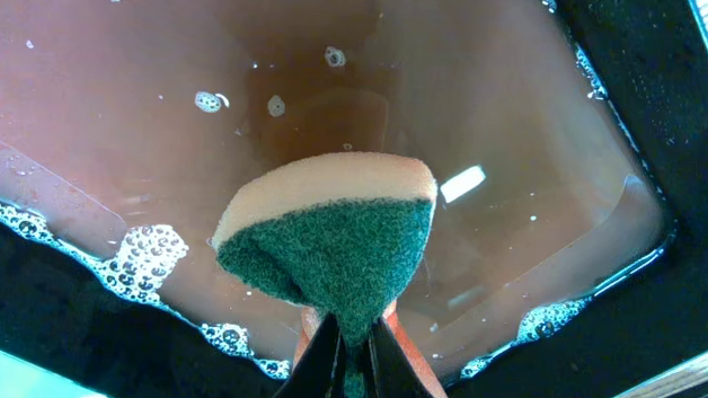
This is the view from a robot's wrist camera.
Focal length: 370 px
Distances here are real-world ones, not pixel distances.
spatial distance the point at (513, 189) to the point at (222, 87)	0.106 meters.
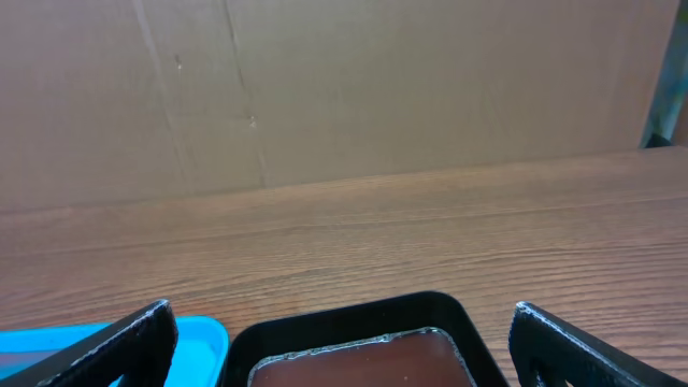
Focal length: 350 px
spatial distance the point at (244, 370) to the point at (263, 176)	0.414 meters.
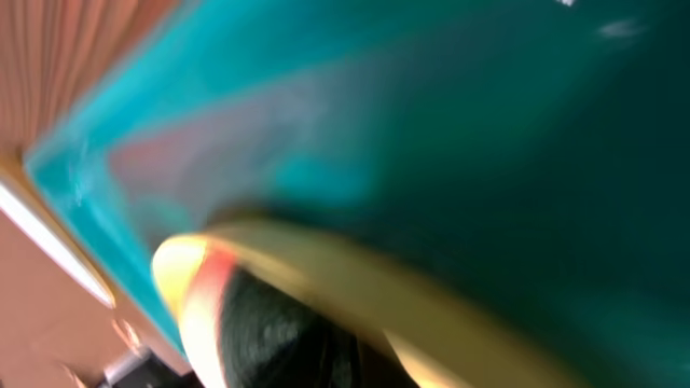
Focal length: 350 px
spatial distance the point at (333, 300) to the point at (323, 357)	0.024 meters.
